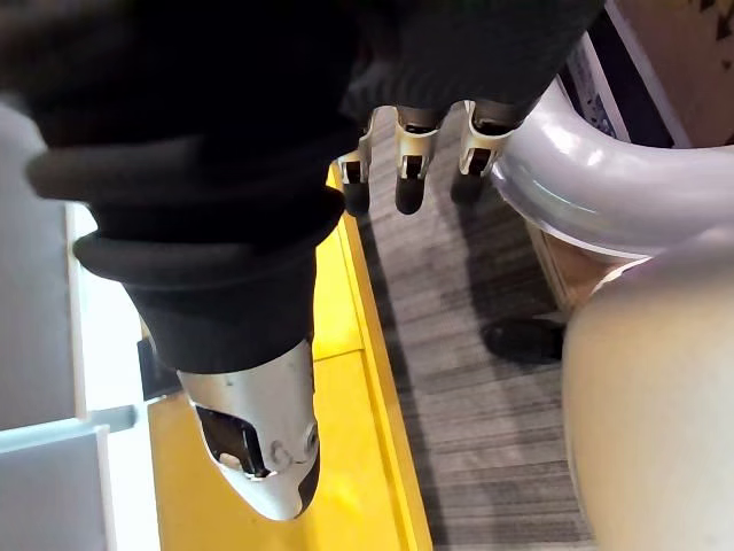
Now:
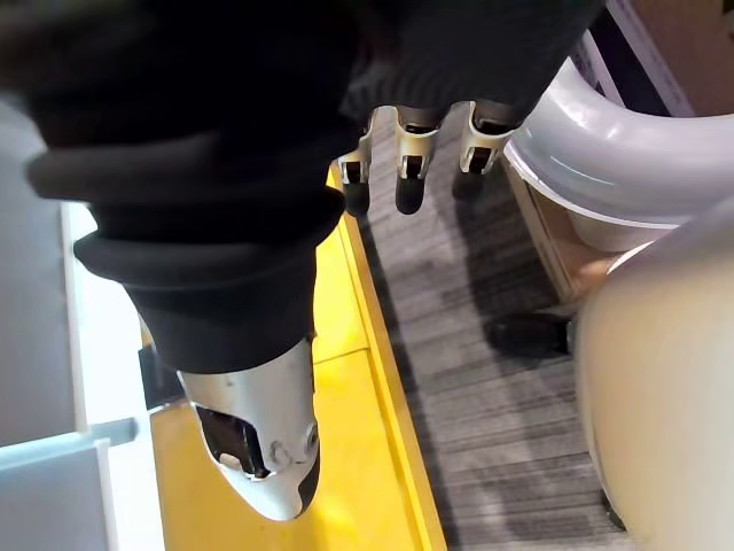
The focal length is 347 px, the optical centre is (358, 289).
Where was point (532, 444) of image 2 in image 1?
[524, 449]
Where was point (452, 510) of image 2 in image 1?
[442, 509]
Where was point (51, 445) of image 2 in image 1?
[50, 430]
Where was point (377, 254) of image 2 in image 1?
[377, 253]
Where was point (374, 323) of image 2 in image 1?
[369, 323]
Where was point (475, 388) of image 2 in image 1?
[469, 391]
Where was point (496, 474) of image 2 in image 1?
[486, 477]
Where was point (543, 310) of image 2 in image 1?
[540, 316]
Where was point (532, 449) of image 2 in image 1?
[523, 454]
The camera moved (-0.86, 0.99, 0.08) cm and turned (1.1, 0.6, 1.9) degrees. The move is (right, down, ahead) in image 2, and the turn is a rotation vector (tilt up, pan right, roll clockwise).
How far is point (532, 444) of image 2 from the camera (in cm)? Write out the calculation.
In image 1: (524, 449)
Lens distortion: small
Without the rotation = (524, 449) rotated by (-1.1, -0.6, -1.9) degrees = (526, 451)
Disparity in y = 451 - 444 = 7 px, too small to triangulate
Estimated depth ≈ 54.3 cm
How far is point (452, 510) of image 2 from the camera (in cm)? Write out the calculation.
In image 1: (442, 509)
Lens distortion: small
Without the rotation = (442, 509) rotated by (-1.1, -0.6, -1.9) degrees = (447, 515)
Disparity in x = 447 - 452 = -5 px, too small to triangulate
Estimated depth ≈ 58.6 cm
